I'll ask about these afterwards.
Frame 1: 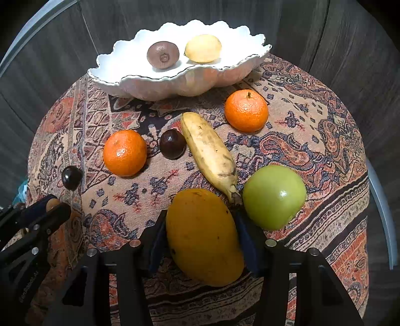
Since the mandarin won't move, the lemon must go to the left in the image to meet it.
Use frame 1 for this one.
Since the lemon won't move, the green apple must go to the left in the image to meet it.
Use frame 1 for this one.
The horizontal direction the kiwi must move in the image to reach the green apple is right.
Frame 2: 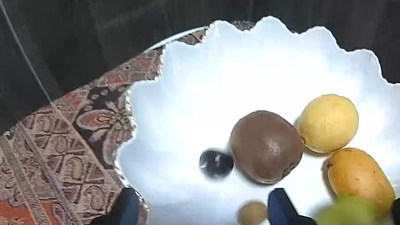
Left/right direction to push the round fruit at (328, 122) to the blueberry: left.
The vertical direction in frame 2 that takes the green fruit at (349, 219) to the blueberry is up.
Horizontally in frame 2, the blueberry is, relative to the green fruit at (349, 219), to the left.
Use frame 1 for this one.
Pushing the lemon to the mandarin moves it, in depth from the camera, closer
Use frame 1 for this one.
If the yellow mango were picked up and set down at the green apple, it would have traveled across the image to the right.
